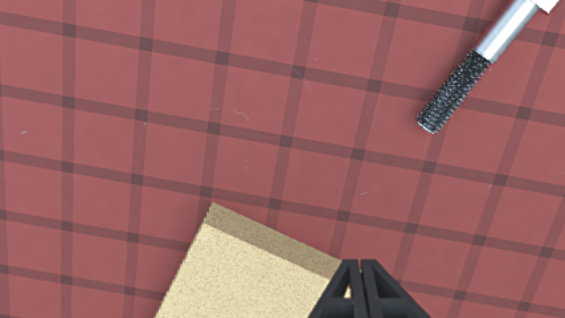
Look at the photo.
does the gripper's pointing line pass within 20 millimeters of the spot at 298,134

no

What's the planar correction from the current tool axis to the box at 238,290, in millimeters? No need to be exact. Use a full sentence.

Move the gripper 62 millimeters to the left and 119 millimeters down.

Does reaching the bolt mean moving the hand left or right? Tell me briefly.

Right!

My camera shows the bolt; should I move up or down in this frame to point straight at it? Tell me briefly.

Up from the camera's view.

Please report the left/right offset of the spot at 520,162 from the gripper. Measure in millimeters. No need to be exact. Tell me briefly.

113 millimeters to the right.

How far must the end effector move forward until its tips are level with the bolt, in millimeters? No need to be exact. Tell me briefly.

140 millimeters along the approach axis.

